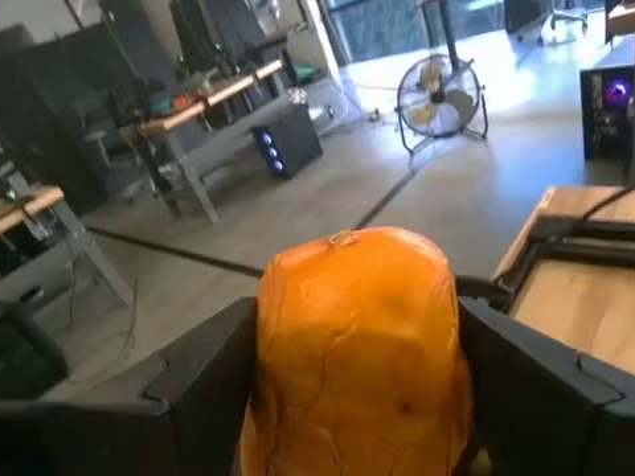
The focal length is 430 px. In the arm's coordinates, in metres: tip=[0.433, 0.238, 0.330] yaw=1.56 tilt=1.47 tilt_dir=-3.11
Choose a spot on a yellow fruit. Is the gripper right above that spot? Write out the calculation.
Yellow fruit: pixel (359, 411)
Where the gripper would land: (361, 316)
Offset right in the image ≈ -0.004 m
Offset up in the image ≈ -0.028 m
Image right, in the arm's axes = (cos(yaw), sin(yaw)) = (cos(1.56), sin(1.56)) = (0.011, 1.000)
Image up, in the arm's axes = (-sin(yaw), cos(yaw)) = (-1.000, 0.011)
Move = offset right * image right + offset up * image up = -0.004 * (0.011, 1.000) + (-0.028) * (-1.000, 0.011) = (0.028, -0.004) m
Goal = tip + move = (0.433, 0.238) + (0.028, -0.004) = (0.461, 0.234) m
Length of the move = sqrt(0.028^2 + (-0.004)^2) = 0.028 m
Lined up (within 0.02 m)? 0.028 >= 0.02, so no
